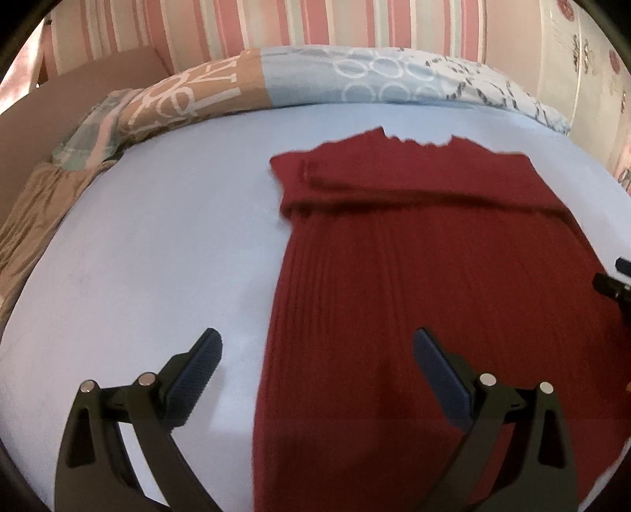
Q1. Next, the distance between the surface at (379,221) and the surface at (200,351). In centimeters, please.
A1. 18.5 centimeters

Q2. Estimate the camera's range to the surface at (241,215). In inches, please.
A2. 10.1 inches

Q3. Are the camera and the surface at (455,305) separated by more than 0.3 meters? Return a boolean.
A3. False

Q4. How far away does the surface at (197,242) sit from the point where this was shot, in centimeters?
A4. 23.2 centimeters

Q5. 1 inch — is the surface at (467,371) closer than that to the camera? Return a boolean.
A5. False

